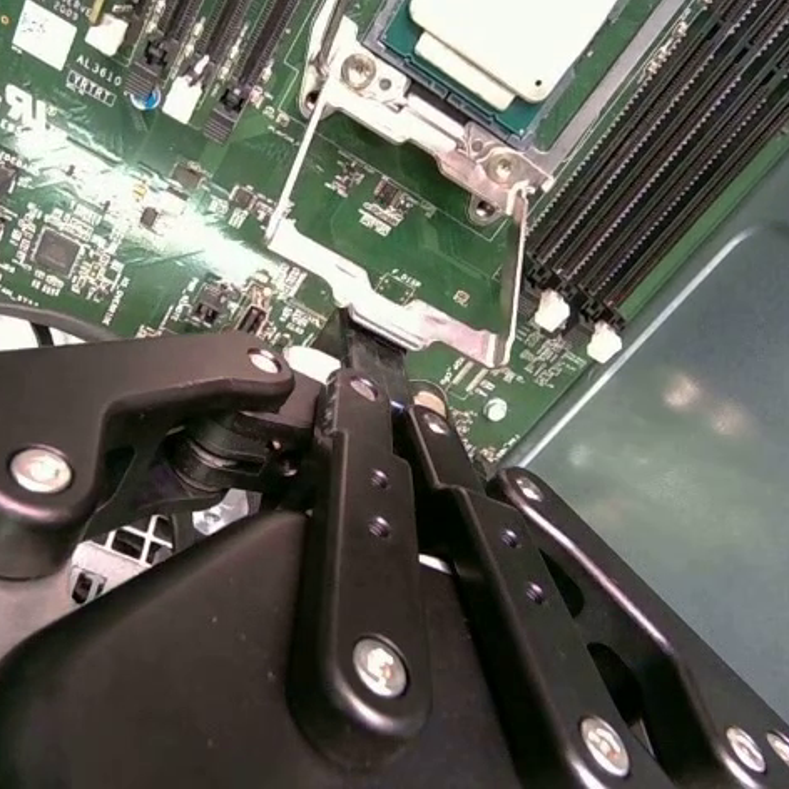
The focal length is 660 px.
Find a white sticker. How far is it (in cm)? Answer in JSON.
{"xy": [42, 32], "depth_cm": 16.4}
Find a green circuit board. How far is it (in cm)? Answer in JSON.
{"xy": [129, 213], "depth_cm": 18.8}
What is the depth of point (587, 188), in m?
0.18
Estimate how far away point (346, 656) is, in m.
0.06
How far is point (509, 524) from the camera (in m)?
0.10
